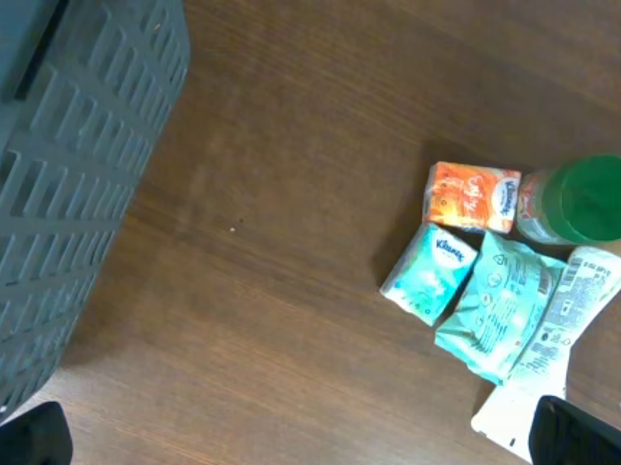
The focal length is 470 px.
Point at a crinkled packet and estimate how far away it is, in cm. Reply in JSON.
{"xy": [486, 331], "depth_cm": 38.2}
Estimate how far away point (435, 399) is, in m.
0.428
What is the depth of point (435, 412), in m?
0.428
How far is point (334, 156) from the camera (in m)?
0.419
